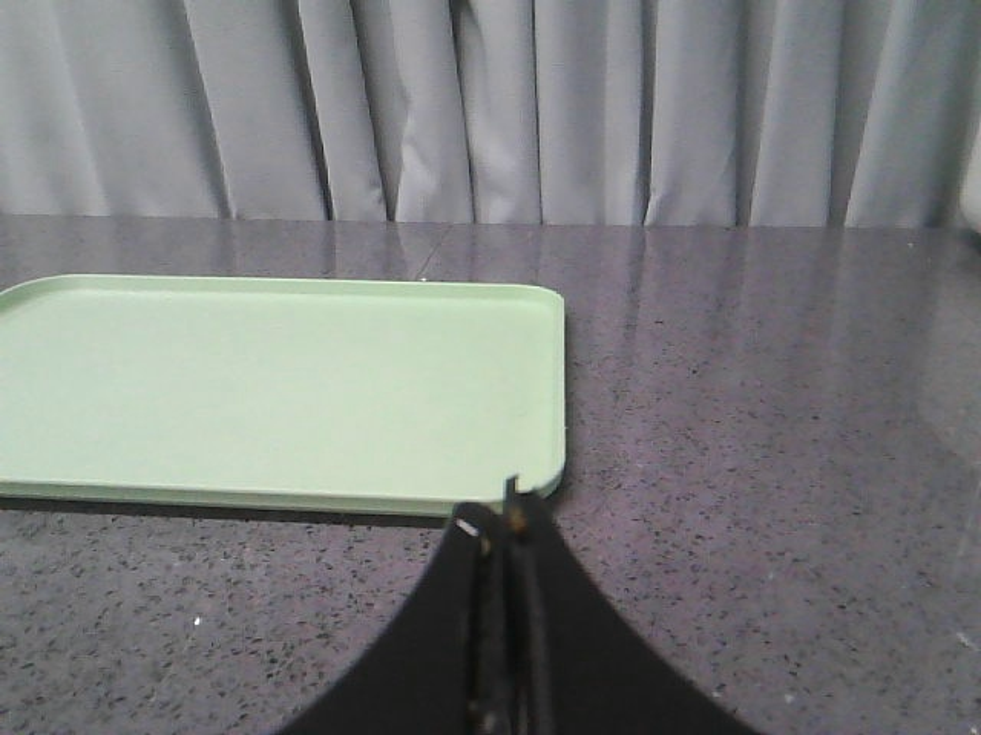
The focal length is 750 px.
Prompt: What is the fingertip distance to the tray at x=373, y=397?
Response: 0.275 m.

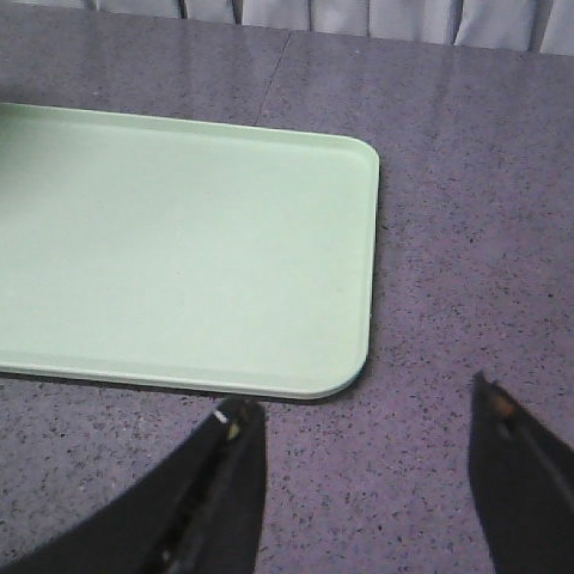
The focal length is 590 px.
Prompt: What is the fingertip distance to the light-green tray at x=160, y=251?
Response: 0.314 m.

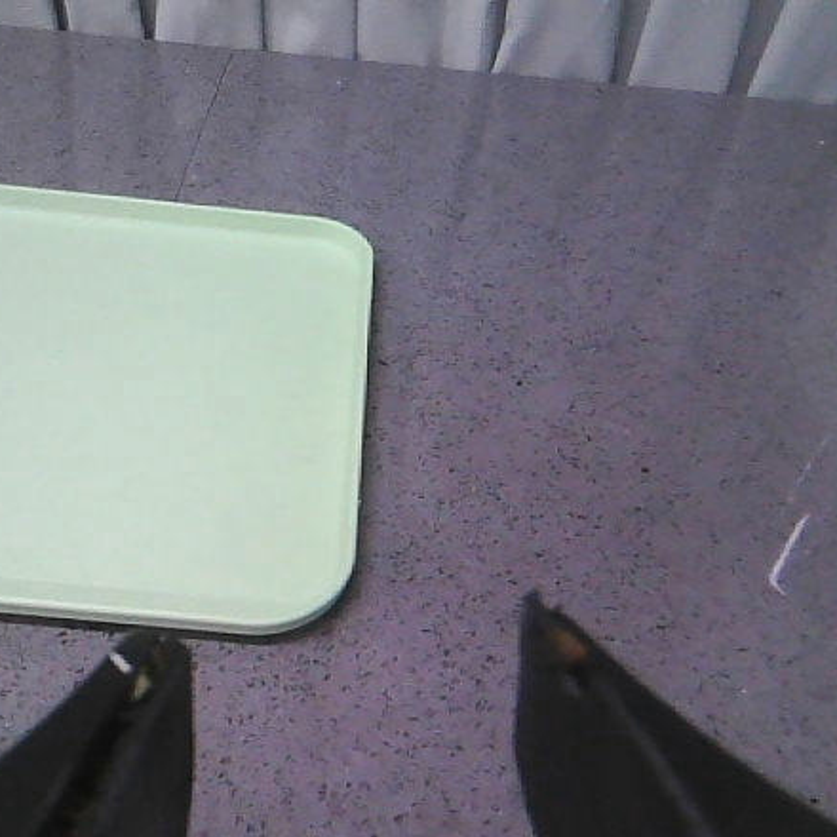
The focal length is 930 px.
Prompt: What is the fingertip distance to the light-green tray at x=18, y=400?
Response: 0.316 m.

